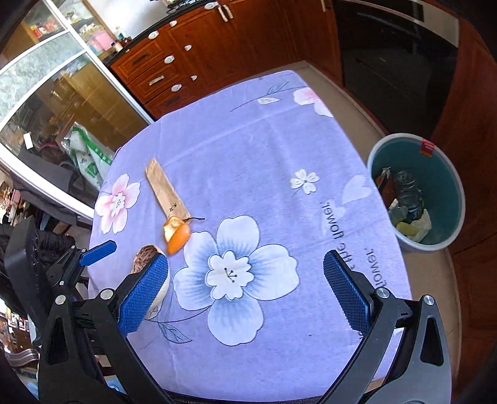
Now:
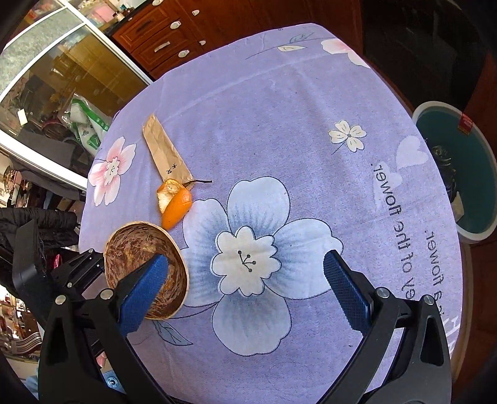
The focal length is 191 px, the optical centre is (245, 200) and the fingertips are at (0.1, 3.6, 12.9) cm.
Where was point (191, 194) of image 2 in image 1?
[189, 227]
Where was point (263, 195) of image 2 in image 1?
[241, 228]
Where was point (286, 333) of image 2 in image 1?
[260, 326]
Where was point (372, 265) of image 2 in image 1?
[320, 275]
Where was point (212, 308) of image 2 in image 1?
[207, 310]
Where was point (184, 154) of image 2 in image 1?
[182, 196]
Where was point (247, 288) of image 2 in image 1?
[231, 294]
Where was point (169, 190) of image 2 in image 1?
[173, 225]
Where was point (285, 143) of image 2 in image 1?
[258, 190]
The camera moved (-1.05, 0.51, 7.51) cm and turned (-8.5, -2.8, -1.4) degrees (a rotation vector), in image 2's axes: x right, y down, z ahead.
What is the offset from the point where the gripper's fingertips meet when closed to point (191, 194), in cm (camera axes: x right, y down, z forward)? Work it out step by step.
Same point in image 1: (189, 227)
Lens distortion: small
Without the rotation = (189, 227) rotated by (8.5, 2.8, 1.4) degrees = (199, 197)
Parallax in x = 199 - 191 = 8 px, too small to triangulate
Depth by eye ≈ 20.0 cm
Right of the camera ≈ -5.9 cm
Down from the camera ≈ -0.6 cm
Offset = (right, down, depth) - fingertips = (-5.9, -0.6, 20.0) - (0.1, 3.6, 12.9) = (-6.0, -4.2, 7.1) cm
Between the fingers? no
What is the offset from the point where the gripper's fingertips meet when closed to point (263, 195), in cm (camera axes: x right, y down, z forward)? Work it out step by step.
Same point in image 1: (241, 228)
Lens distortion: small
Without the rotation = (241, 228) rotated by (8.5, 2.8, 1.4) degrees = (250, 199)
Parallax in x = 250 - 263 = -13 px
Pixels from centre = 250 - 245 = 5 px
Depth = (focal length · move right - pixels from centre · move ahead) / parallax = (191 · (-1.05) - 5 · 7.51) / (-13) = (-200.55 - 37.55) / (-13) = -238.1 / (-13) = 18.3 cm
Right of the camera = (x - centre x) · depth / focal length = (263 - 245) · 18.3 / 191 = 1.7 cm
Down from the camera = (y - centre y) · depth / focal length = (195 - 200) · 18.3 / 191 = -0.5 cm
Offset = (right, down, depth) - fingertips = (1.7, -0.5, 18.3) - (0.1, 3.6, 12.9) = (1.6, -4.1, 5.4) cm
Between the fingers? no
